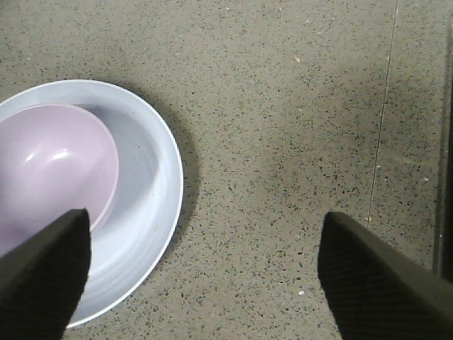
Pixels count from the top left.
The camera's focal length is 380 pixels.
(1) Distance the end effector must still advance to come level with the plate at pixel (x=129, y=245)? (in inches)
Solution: 6.8 inches or so.
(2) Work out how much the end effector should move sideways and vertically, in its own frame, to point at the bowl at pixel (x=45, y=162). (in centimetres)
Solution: Shift 15.2 centimetres to the left and 7.9 centimetres down.
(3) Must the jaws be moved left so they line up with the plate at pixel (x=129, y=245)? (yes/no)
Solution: Yes.
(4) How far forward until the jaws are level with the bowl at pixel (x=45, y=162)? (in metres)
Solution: Estimated 0.232 metres.
